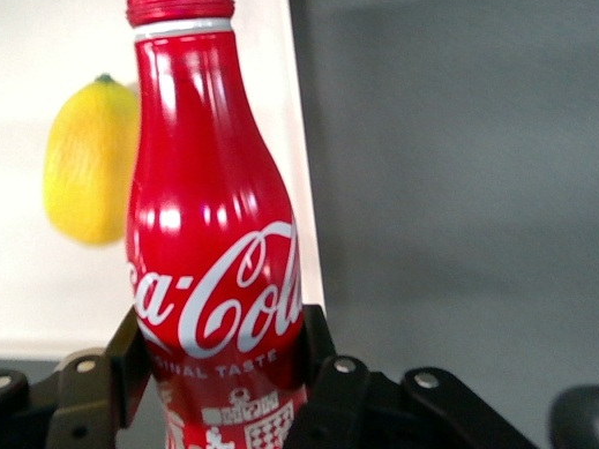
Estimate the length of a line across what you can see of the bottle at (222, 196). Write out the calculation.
Physical size ≈ 4.1 cm
Endpoints: (129, 202), (287, 192)
Size in the image = √((287 - 129)² + (202 - 192)²) = 158 px
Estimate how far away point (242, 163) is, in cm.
10.8
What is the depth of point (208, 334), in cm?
11.1
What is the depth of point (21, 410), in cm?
9.9
